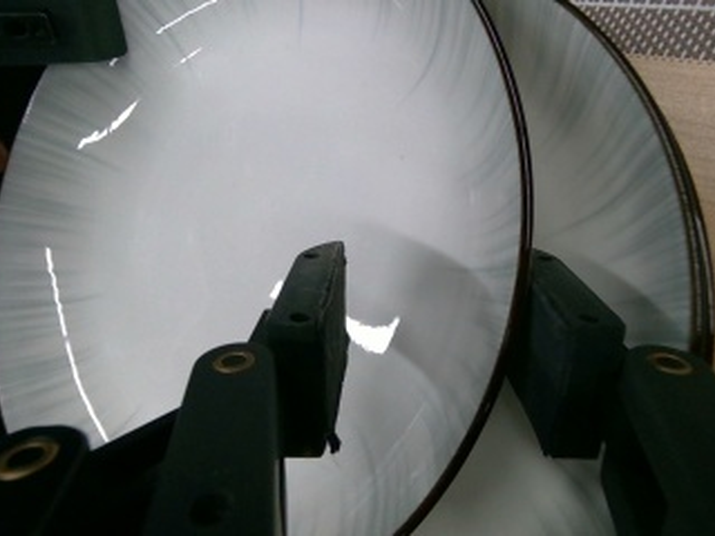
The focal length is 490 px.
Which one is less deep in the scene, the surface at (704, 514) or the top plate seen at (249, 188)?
the surface at (704, 514)

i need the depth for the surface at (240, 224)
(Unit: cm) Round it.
17 centimeters

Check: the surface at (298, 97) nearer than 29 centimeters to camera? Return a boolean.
true

